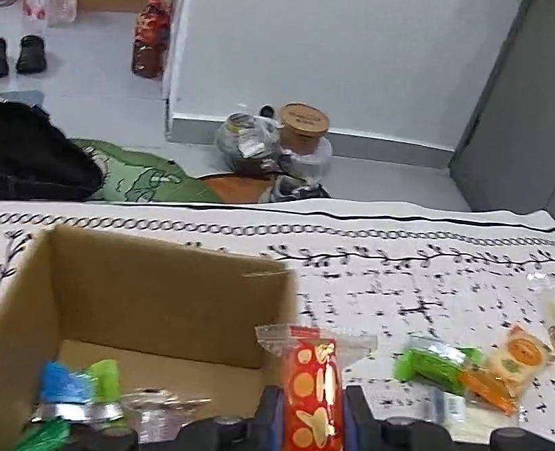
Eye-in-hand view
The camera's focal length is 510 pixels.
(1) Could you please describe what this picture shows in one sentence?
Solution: A gripper holds a red packet with a clear top beside an open cardboard box containing some packets, on a white surface with black patterns where more colourful packets lie.
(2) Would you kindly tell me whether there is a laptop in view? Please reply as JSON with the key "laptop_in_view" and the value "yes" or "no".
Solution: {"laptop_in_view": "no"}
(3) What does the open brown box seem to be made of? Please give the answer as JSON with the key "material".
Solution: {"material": "cardboard"}
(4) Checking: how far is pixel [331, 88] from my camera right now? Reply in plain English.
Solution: The distance from the camera to pixel [331, 88] is 1.42 meters.
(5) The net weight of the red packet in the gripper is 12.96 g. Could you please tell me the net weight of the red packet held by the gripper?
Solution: It is 12.96 g.
